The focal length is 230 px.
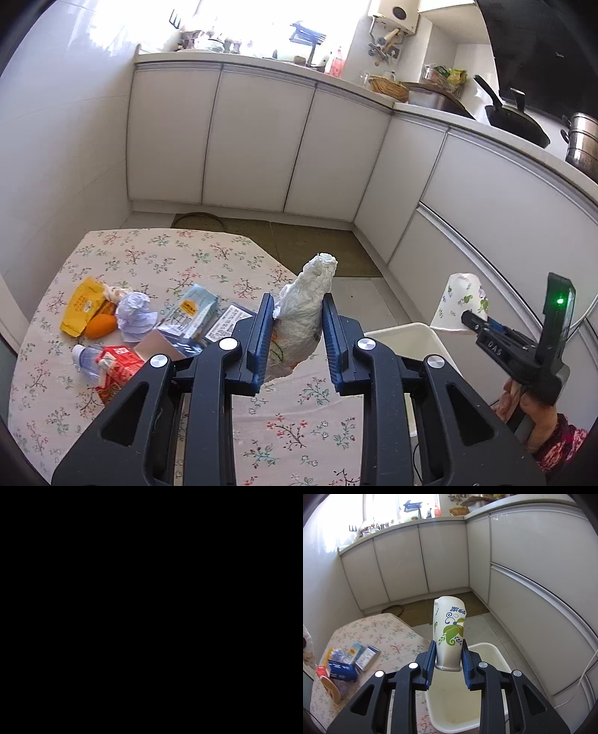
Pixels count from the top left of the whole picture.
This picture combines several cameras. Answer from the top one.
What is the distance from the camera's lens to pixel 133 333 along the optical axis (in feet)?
0.82

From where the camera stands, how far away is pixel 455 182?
616 mm

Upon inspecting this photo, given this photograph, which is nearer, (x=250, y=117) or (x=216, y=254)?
(x=216, y=254)

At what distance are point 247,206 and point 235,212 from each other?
0.07 m

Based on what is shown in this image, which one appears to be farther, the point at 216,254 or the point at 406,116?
the point at 406,116

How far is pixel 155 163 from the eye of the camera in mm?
825

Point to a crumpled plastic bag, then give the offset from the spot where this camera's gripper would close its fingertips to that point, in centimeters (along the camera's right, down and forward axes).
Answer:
(305,295), offset (0.3, -1.0, -2.1)

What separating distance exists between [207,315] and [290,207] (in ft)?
2.78

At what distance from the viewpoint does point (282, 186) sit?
40.98 inches

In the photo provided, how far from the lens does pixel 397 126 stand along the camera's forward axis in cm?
89.4

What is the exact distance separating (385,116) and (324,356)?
1.05 m

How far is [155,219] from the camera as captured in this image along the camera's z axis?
0.95 m

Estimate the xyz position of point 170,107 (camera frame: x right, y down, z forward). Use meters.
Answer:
(-0.520, -0.553, 0.707)

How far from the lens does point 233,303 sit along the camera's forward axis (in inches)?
14.50

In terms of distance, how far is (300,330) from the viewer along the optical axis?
105mm

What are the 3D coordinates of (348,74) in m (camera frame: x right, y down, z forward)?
(0.331, -1.134, 1.206)

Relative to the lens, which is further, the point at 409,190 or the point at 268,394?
the point at 409,190

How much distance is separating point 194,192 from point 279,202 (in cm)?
40.3
